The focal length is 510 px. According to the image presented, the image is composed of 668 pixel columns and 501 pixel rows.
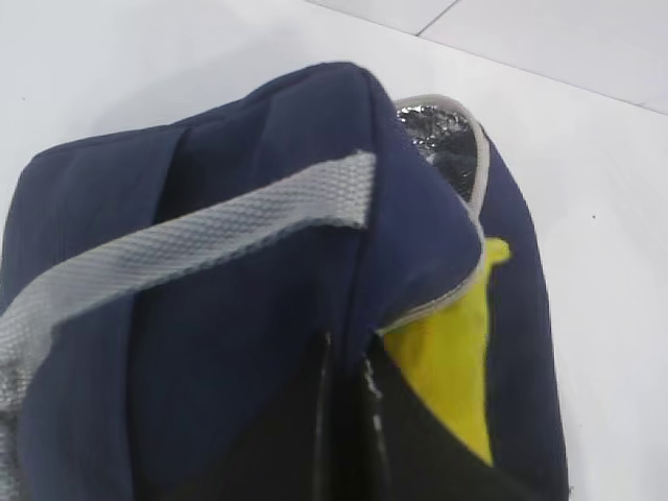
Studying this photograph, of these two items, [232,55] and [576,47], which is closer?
[232,55]

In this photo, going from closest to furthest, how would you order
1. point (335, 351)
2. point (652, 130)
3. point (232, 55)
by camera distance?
point (335, 351), point (232, 55), point (652, 130)

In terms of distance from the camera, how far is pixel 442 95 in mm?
505

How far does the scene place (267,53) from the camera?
1.374ft

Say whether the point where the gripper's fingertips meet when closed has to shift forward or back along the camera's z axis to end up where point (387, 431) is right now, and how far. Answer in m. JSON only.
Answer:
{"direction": "back", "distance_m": 0.043}

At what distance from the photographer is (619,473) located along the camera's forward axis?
521 mm

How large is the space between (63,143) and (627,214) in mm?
622

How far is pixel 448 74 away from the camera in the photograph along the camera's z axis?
529 mm

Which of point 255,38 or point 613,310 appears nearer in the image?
point 255,38

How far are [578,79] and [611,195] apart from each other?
146 millimetres

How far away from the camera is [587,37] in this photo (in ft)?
1.78

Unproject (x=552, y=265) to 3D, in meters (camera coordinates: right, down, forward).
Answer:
(0.230, 0.034, 0.544)

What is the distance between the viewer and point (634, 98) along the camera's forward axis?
0.69 metres

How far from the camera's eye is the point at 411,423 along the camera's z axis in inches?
3.12

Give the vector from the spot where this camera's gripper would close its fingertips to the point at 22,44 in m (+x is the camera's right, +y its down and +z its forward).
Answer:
(-0.198, -0.154, 0.204)

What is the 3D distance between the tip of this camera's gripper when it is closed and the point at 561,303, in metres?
0.48

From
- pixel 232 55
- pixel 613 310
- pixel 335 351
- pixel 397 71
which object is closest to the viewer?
pixel 335 351

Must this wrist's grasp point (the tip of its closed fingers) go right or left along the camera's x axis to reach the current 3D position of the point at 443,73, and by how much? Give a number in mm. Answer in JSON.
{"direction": "right", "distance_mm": 108}

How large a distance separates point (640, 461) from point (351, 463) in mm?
582

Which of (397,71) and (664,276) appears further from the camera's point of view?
(664,276)

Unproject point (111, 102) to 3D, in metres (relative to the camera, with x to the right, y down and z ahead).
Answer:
(-0.148, -0.087, 0.344)

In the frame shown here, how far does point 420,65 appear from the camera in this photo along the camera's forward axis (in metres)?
0.51

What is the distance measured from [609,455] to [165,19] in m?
0.57

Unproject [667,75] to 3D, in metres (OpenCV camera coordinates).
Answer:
(0.410, -0.194, 0.637)

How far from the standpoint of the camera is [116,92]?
0.35 metres

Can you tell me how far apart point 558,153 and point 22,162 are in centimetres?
53.2

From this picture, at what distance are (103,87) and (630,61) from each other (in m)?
0.56
